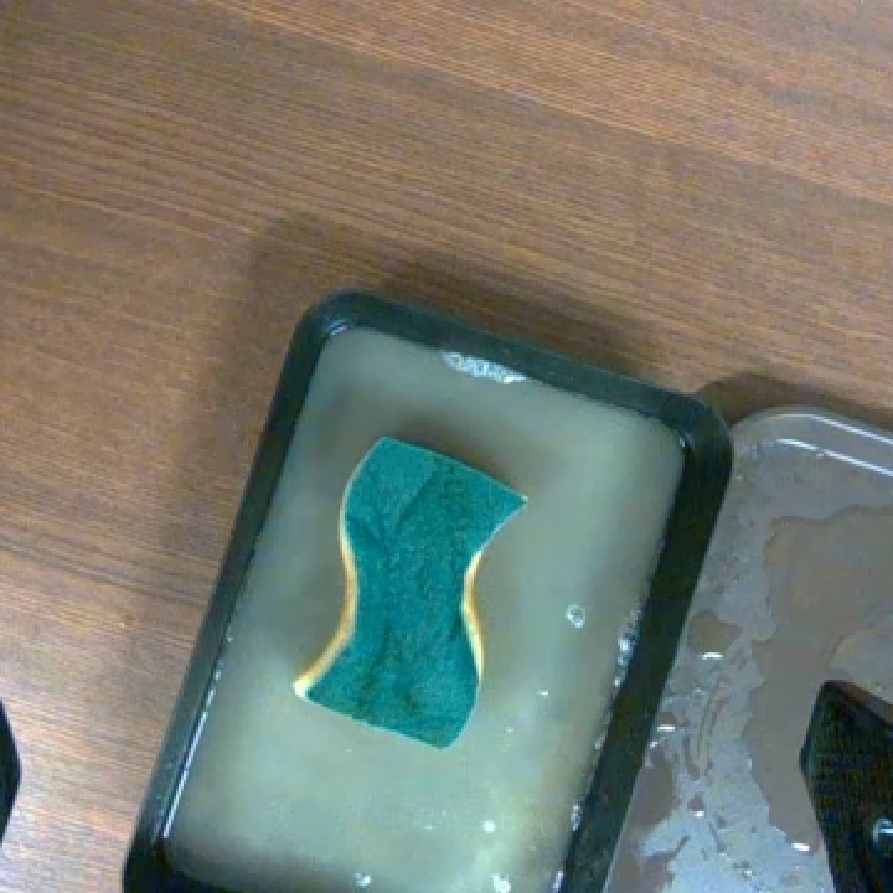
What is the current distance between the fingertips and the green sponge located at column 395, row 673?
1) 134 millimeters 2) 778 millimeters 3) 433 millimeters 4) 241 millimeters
4
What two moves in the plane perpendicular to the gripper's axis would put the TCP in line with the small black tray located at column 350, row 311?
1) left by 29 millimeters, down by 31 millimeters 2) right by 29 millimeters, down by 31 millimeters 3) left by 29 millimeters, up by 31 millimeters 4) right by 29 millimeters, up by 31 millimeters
1
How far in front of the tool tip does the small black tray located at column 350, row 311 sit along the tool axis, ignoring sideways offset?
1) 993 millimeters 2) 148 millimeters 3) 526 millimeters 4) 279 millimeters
4
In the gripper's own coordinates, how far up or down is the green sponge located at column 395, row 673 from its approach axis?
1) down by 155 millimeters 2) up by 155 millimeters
1
